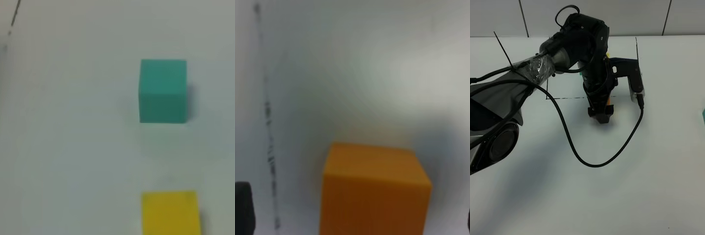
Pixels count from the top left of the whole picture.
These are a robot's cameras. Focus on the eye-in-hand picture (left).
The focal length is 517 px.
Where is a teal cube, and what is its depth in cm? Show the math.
Position in the image: (162, 89)
Endpoints: (163, 59), (163, 122)
Size in the image = 122 - 59 = 63 px
True size ≈ 5.4 cm
Depth = focal length × true size / size in the image = 517 × 5.4 / 63 = 44.3 cm
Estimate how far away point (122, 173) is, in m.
0.43
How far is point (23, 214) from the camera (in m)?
0.41
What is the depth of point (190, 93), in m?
0.48
